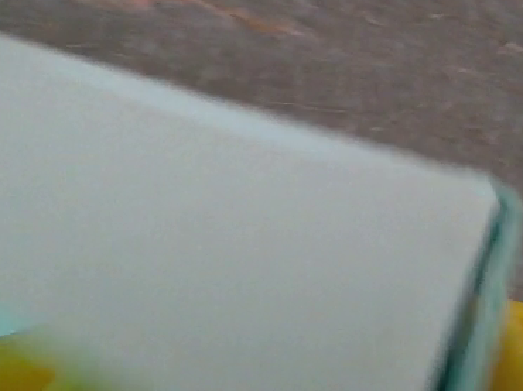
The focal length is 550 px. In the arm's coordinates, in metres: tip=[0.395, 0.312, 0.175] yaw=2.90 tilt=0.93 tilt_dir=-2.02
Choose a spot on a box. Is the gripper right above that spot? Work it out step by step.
Box: pixel (298, 278)
Spot straight below the gripper: (311, 322)
Gap right in the image ≈ -0.014 m
Gap up in the image ≈ 0.000 m
Image right, in the arm's axes = (cos(yaw), sin(yaw)) = (cos(2.90), sin(2.90)) = (-0.971, 0.239)
Image up, in the arm's axes = (-sin(yaw), cos(yaw)) = (-0.239, -0.971)
Move = gap right × image right + gap up × image up = -0.014 × (-0.971, 0.239) + 0.000 × (-0.239, -0.971) = (0.014, -0.003) m
New position = tip + move = (0.395, 0.312) + (0.014, -0.003) = (0.409, 0.309) m
Distance to move = √(0.014² + (-0.003)²) = 0.014 m
Lined up (within 0.02 m)? 0.014 < 0.02, so yes
